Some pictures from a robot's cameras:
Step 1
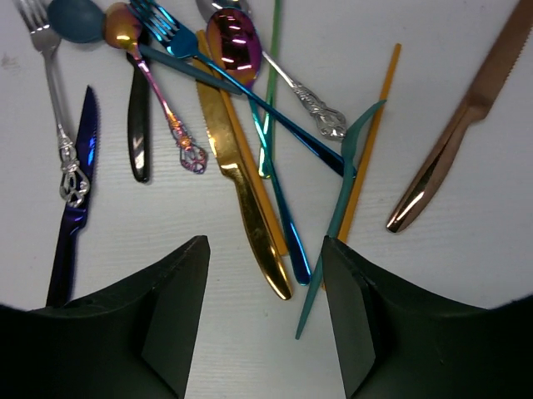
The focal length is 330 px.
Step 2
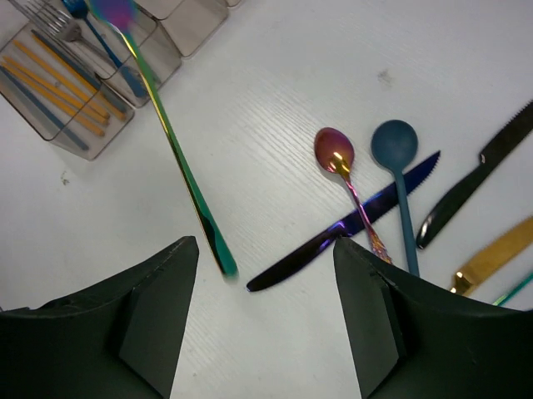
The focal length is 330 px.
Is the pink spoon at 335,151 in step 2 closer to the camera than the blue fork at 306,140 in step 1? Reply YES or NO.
NO
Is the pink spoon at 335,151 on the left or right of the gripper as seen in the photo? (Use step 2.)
right
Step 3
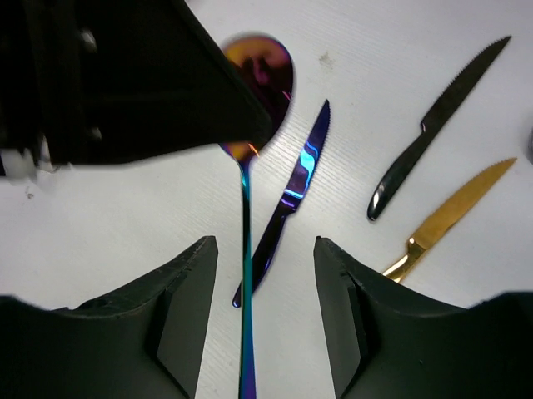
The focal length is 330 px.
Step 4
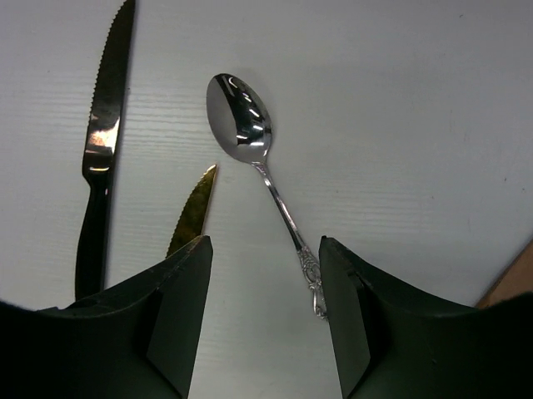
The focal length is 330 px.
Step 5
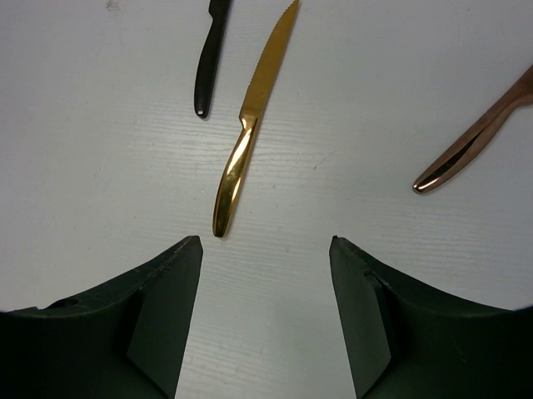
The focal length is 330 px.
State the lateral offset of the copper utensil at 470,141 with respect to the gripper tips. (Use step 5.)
right by 149 millimetres
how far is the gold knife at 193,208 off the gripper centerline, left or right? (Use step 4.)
left by 43 millimetres
